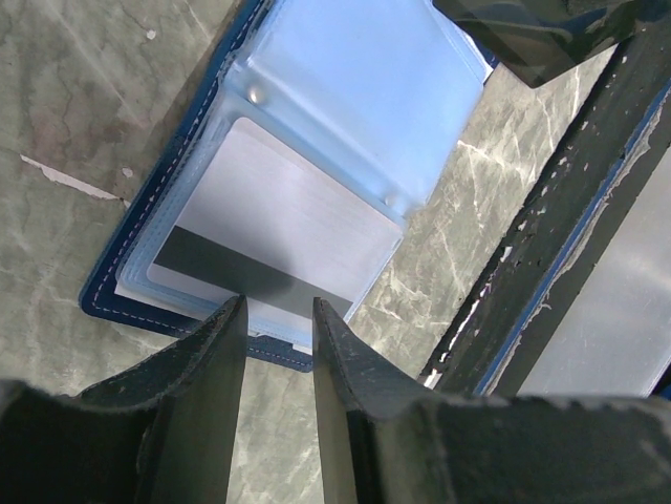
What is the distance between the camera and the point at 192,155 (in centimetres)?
12.2

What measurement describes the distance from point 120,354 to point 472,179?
6.67 inches

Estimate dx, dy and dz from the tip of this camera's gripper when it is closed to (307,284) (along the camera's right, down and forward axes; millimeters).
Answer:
(8, -7, 15)

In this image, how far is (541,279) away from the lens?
0.986 ft

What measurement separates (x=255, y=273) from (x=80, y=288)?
5.3 cm

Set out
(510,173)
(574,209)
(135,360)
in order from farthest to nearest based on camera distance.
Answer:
(574,209)
(510,173)
(135,360)

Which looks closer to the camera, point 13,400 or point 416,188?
point 13,400

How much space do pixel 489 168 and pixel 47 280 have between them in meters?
0.19

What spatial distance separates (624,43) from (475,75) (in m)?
0.14

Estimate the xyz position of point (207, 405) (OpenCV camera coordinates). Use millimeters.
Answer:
(-24, 29, 83)

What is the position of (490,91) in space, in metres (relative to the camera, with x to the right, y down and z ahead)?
(0.067, -0.070, 0.204)

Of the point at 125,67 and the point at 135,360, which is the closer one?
the point at 125,67

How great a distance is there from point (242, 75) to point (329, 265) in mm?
72

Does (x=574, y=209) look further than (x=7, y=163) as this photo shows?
Yes

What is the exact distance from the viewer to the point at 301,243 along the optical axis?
0.505 feet

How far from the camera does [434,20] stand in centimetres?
15.6

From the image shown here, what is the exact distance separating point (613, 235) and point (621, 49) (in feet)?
0.45

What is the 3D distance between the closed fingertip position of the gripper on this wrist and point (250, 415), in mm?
67

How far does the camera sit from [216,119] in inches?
4.82

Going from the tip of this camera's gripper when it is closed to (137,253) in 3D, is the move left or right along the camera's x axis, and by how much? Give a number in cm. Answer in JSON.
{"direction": "left", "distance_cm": 3.7}

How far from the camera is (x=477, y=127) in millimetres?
208

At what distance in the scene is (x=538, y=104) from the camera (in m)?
0.23

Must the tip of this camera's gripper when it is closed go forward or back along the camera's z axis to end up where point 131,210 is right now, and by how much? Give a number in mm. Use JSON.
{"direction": "back", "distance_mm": 26}

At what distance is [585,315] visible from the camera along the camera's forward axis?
1.225 feet

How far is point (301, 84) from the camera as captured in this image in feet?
0.44

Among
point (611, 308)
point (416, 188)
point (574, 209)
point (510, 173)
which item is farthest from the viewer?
point (611, 308)

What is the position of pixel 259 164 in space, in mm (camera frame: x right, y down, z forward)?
(-23, -26, 133)
